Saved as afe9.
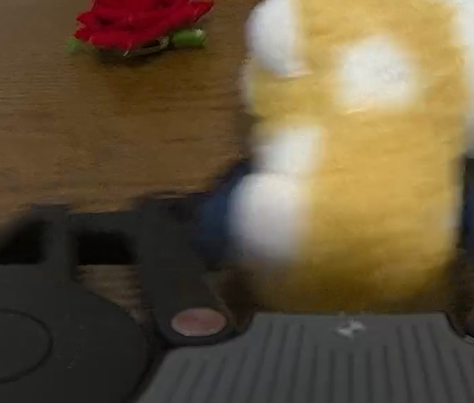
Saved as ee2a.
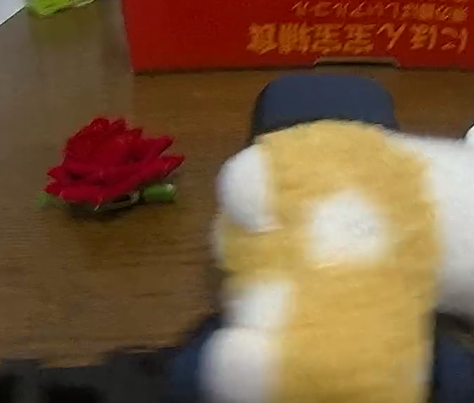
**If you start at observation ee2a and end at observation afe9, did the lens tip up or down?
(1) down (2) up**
(1) down

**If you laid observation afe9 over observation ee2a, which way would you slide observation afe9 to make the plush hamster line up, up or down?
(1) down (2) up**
(1) down

